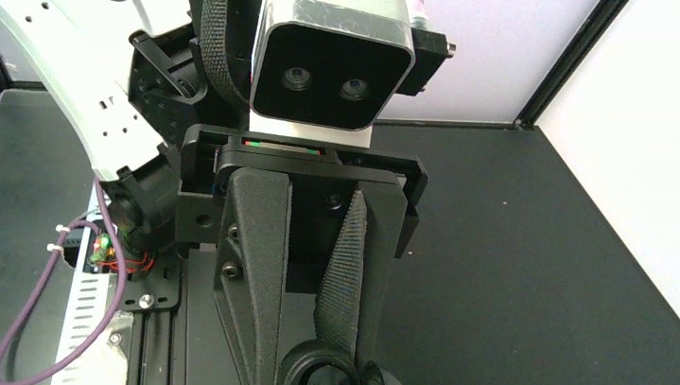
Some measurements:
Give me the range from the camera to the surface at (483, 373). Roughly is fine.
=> About 510 mm from the camera.
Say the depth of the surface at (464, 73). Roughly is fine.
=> About 823 mm from the camera.
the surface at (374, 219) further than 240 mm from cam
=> Nope
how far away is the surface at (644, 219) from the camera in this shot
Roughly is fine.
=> Estimated at 706 mm.
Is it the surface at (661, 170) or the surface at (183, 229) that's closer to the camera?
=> The nearer one is the surface at (183, 229).
